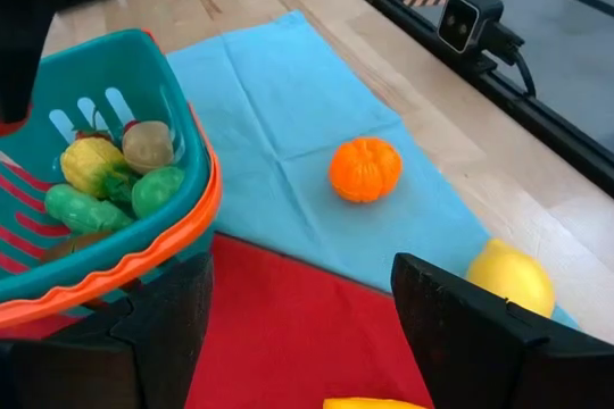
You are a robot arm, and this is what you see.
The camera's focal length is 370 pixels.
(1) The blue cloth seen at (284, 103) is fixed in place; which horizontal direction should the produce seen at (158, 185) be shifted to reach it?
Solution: Right.
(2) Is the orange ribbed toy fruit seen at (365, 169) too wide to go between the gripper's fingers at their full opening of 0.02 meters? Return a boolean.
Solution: True
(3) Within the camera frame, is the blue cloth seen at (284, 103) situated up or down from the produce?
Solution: Up.
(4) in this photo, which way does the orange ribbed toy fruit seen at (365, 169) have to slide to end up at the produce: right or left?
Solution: Left.
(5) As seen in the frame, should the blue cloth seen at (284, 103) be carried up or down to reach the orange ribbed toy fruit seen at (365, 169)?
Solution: Down.
